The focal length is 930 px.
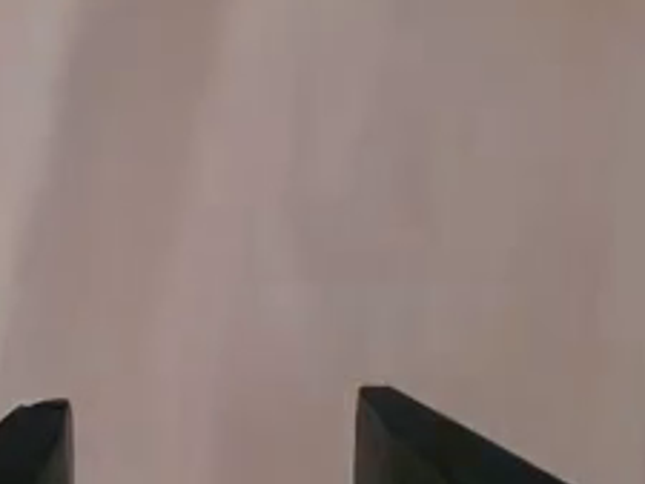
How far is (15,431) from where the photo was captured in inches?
3.53

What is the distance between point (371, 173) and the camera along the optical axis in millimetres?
280

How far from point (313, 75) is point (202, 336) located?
0.084m

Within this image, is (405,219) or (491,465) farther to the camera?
(405,219)

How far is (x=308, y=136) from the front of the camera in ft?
0.921

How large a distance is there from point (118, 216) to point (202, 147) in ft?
0.106

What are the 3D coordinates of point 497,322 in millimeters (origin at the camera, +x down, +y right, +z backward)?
(23, 47, -275)

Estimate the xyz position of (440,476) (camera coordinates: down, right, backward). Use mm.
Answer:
(21, 10, -85)

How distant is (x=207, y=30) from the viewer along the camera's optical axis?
0.933 feet

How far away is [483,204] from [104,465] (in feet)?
0.433

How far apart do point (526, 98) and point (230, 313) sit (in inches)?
4.11

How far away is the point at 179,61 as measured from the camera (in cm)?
28.2

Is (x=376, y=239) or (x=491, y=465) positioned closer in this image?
(x=491, y=465)

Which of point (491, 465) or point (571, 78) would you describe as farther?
point (571, 78)

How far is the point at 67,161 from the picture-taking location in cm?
27.7

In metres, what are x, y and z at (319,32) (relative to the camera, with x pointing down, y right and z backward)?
(-0.063, -0.002, -0.285)

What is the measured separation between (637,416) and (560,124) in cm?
8.3

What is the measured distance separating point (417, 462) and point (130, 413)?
191 mm

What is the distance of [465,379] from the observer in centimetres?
27.2

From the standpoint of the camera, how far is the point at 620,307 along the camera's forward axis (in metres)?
0.276

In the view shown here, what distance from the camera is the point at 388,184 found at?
27.9 centimetres
